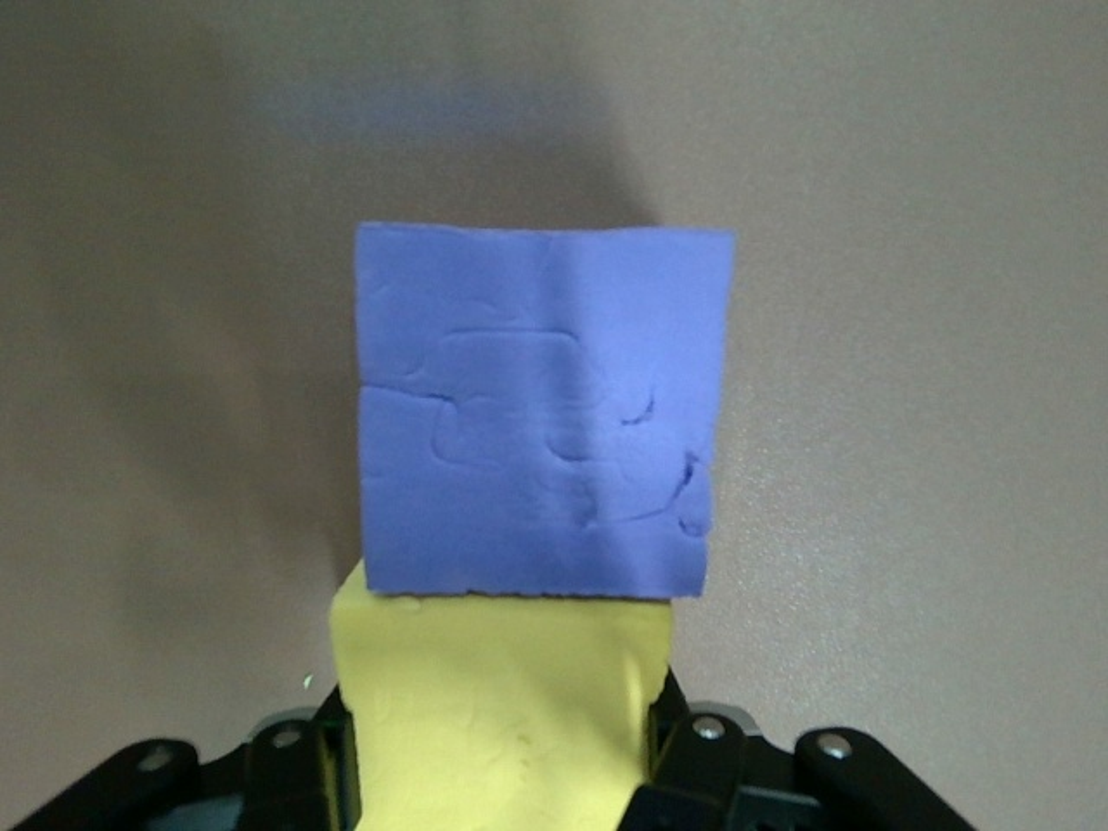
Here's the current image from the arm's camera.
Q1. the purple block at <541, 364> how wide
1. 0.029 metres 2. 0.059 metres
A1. 2.

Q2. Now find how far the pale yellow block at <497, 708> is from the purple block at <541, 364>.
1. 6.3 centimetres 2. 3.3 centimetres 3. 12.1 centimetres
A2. 1.

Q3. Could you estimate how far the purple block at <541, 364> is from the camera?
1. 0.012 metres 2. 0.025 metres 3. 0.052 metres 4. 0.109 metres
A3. 4.

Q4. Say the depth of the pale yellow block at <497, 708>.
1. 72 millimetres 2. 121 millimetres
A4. 2.

